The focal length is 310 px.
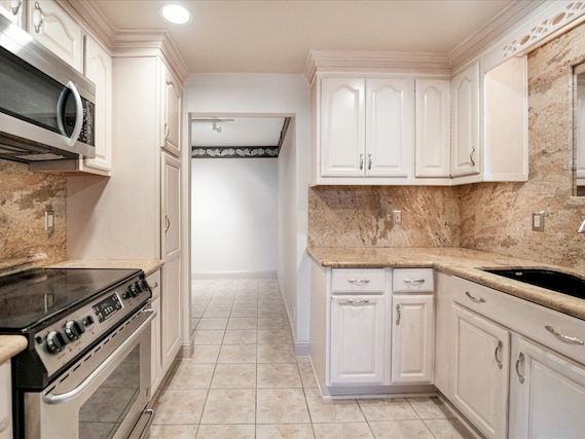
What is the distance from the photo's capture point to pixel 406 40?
87.1 inches

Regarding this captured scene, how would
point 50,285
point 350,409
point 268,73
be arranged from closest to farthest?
point 50,285 → point 350,409 → point 268,73

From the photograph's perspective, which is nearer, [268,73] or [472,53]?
[472,53]

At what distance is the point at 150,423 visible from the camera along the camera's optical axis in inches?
65.7

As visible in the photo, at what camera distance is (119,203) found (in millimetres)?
2001

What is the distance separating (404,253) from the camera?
2.40 meters

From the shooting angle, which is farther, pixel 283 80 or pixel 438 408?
pixel 283 80

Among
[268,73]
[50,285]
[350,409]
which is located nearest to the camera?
[50,285]

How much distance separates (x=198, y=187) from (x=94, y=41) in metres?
3.84

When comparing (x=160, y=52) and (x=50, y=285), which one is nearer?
(x=50, y=285)

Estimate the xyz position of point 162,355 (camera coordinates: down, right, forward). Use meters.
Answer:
(0.91, -0.87, 2.07)

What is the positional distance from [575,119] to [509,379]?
1450mm

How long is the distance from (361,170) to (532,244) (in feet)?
3.89

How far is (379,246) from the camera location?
272 cm

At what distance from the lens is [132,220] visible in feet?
6.57

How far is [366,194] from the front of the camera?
2.71 m

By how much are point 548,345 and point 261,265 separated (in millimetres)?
4723

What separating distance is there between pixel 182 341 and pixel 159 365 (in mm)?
598

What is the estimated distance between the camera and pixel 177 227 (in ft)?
7.96

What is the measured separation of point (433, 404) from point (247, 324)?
6.41 ft

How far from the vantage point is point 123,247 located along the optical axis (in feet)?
6.57

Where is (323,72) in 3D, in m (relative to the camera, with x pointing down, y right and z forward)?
(-1.10, 0.23, 2.36)

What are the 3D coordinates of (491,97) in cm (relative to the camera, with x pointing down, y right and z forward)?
(-81, 132, 213)
